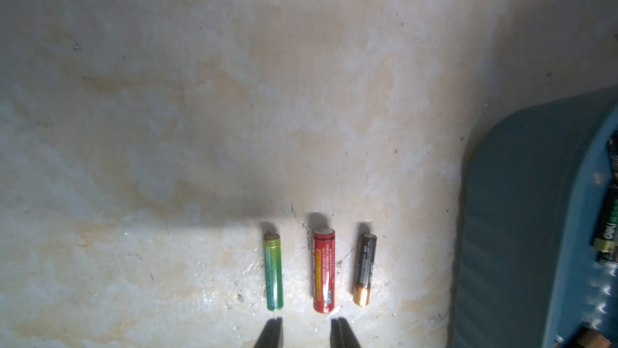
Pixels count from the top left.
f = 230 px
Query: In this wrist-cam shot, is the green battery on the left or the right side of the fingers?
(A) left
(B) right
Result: (A) left
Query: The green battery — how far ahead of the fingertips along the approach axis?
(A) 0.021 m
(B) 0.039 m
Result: (B) 0.039 m
